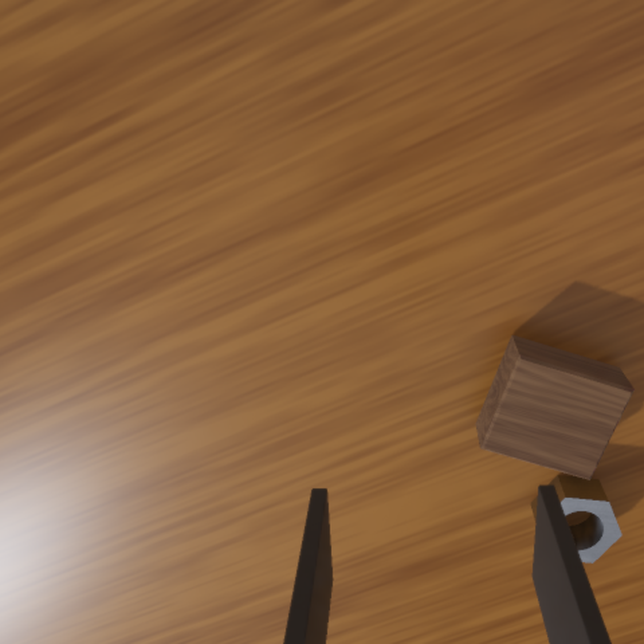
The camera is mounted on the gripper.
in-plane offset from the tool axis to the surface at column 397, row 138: Left by 0.3 inches; up by 2.7 inches.
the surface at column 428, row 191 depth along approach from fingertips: 3.6 inches.
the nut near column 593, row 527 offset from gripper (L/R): Right by 2.5 inches.
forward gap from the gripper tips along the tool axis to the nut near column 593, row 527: 3.3 inches.
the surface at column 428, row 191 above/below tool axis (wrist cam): Up by 2.1 inches.
